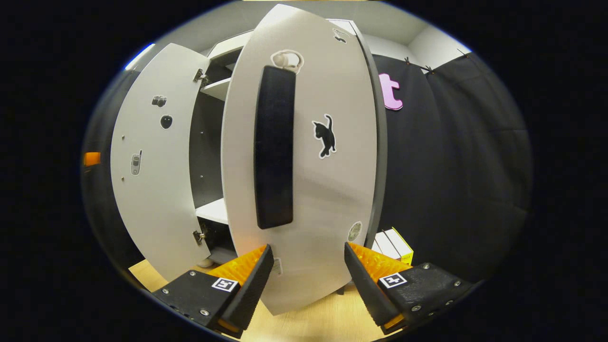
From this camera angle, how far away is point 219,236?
0.50 metres

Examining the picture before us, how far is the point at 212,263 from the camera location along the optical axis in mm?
439

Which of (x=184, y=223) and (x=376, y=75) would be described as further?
(x=184, y=223)

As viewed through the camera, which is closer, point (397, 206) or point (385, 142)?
point (385, 142)

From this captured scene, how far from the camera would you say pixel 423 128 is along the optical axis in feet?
2.07

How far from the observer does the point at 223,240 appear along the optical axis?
519 millimetres

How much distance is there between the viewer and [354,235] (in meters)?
0.26

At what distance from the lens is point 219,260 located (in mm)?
393

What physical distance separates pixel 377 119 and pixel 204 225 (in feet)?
2.01

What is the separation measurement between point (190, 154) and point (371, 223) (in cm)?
53.5

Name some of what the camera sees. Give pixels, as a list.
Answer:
- cat sticker [325, 136]
- long dark handle [274, 147]

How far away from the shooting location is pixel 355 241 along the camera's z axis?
262mm

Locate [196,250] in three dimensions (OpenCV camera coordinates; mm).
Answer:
(-362, 286, 348)

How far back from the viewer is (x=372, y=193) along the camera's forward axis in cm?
27.3

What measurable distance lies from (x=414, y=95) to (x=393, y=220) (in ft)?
2.87

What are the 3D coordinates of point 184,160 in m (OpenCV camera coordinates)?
(-0.353, -0.047, 0.340)

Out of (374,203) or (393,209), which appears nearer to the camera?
(374,203)

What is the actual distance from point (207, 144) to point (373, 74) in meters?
0.56
